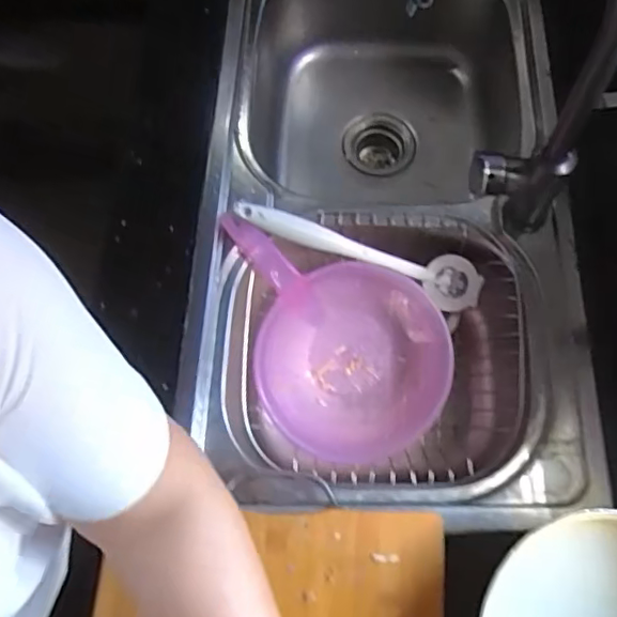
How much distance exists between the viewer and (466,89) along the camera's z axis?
92.9 centimetres

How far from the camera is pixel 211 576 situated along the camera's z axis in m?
0.380

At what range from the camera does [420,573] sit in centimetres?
53.0

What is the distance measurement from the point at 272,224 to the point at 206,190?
3.24 inches

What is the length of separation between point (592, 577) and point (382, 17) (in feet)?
2.567

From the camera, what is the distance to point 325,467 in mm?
663

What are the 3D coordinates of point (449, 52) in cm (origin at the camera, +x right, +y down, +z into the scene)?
(21.7, -39.4, 89.6)

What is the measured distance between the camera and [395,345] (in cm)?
73.0

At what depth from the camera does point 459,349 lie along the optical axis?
0.742 m

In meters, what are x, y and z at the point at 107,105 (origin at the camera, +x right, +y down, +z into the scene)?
(-0.373, -0.382, 1.155)

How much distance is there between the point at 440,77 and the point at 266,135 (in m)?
0.313

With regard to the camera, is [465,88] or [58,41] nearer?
[465,88]

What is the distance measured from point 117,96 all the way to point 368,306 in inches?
28.00

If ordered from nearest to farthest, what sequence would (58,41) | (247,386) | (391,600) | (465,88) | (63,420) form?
1. (63,420)
2. (391,600)
3. (247,386)
4. (465,88)
5. (58,41)

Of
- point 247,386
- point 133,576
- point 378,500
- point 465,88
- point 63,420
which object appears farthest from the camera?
point 465,88

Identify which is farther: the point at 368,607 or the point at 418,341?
the point at 418,341

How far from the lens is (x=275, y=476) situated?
0.622 meters

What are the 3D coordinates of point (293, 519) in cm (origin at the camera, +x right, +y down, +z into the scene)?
(-1.1, 18.2, 55.5)

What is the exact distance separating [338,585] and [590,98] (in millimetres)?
467

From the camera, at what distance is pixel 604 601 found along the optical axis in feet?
1.535

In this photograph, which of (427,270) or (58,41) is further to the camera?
(58,41)

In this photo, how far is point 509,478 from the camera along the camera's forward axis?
582 mm

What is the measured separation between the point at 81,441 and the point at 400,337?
0.456 m
